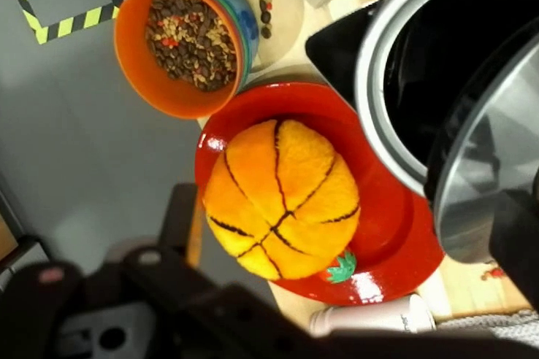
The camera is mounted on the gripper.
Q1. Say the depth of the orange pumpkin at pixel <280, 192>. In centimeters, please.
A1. 44.1 cm

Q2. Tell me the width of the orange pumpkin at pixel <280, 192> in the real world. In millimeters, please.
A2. 135 mm

